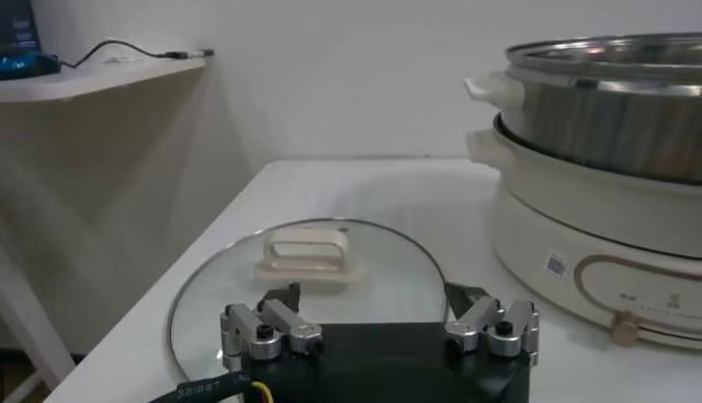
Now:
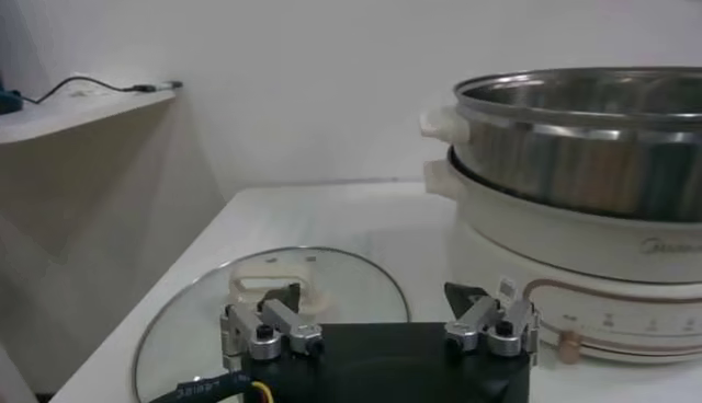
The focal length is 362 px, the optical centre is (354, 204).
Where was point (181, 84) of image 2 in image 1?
[213, 53]
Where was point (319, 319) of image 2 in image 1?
[351, 289]
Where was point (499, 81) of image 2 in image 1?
[555, 48]
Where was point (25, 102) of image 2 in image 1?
[63, 66]
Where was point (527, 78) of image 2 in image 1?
[586, 45]
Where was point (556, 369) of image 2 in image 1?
[608, 352]
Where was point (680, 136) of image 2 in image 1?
out of view
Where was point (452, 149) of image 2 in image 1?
[499, 118]
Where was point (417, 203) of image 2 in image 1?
[451, 179]
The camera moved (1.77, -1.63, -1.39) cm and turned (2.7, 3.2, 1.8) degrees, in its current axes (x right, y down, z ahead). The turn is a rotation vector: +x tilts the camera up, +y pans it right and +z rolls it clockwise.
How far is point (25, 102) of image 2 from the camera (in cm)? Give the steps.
In image 1: (63, 66)
Lens distortion: small
With the camera's turn undone = (63, 66) rotated by (-2.7, -3.2, -1.8) degrees = (29, 89)
Shift in y = 89 - 102 = -13 px
Pixels from centre = 89 - 204 = -115 px
Depth = (focal length × move down - pixels from centre × move ahead) / shift = (362 × (-1.63) - (-115) × (-1.39)) / (-13) = (-590.06 - 159.85) / (-13) = -749.91 / (-13) = 57.7 cm
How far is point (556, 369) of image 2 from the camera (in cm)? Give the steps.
In image 1: (608, 352)
Lens distortion: small
With the camera's turn undone = (608, 352) rotated by (-2.7, -3.2, -1.8) degrees = (588, 359)
Shift in x = 588 - 556 = 32 px
Pixels from centre = 588 - 354 = 234 px
Depth = (focal length × move right - pixels from centre × move ahead) / shift = (362 × 1.77 - 234 × (-1.39)) / 32 = (640.74 - (-325.26)) / 32 = 966 / 32 = 30.2 cm
